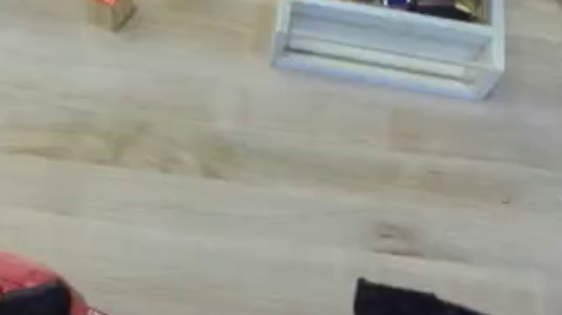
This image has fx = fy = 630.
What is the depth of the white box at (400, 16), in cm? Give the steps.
Real size ≈ 18.4 cm
Edges: (278, 5), (505, 26)
Apparent size = sqrt((505 - 278)^2 + (26 - 5)^2) = 228 px
Distance = focal length * real size / apparent size = 630 * 18.4 / 228 = 50.8 cm
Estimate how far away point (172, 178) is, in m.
0.484
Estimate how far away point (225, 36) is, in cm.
53.8
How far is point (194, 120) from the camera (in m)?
0.504
